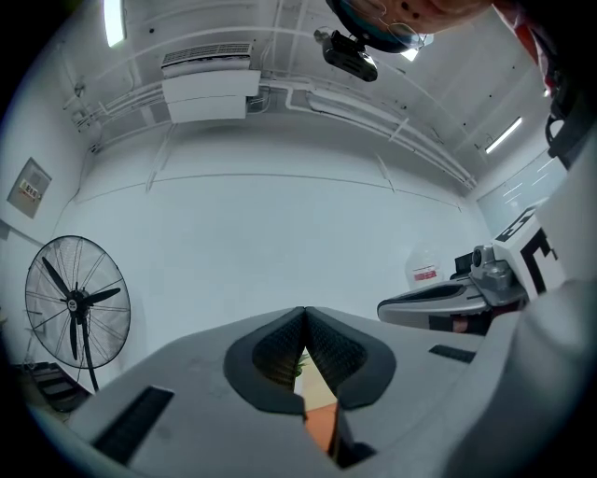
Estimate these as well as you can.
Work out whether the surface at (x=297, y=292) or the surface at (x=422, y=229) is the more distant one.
the surface at (x=422, y=229)
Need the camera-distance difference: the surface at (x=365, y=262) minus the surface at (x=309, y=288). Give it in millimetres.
163 mm
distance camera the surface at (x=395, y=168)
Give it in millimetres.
1752 mm
